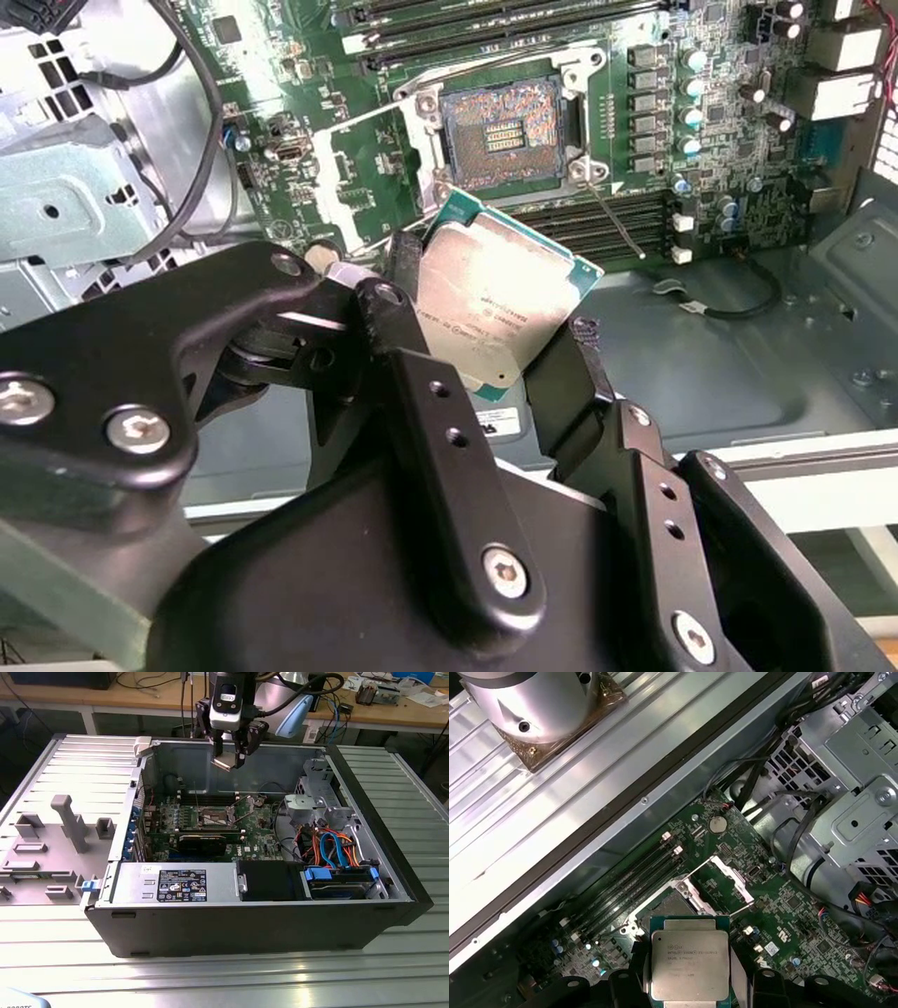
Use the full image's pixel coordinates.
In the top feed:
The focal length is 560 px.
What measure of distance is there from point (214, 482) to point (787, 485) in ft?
0.764

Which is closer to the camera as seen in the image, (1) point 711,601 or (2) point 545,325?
(1) point 711,601

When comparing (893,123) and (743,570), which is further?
(893,123)

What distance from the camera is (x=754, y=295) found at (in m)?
0.290

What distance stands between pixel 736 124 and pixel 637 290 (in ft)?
0.321

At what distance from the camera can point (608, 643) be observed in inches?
2.70

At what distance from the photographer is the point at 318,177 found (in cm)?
24.5

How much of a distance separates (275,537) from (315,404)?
5.4 centimetres

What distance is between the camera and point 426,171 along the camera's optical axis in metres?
0.285

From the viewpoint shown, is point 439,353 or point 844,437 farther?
point 844,437

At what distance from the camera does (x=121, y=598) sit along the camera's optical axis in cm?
5.6

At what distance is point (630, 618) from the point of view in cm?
7.1

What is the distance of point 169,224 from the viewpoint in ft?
0.802

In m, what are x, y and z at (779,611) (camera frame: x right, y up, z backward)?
(0.052, -0.044, -0.087)

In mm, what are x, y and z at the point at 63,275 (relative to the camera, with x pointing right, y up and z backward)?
(-173, 26, -249)

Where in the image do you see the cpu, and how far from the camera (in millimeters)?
[487,297], 145 millimeters

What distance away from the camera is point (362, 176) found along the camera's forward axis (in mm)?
298

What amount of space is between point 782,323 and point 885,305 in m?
0.049
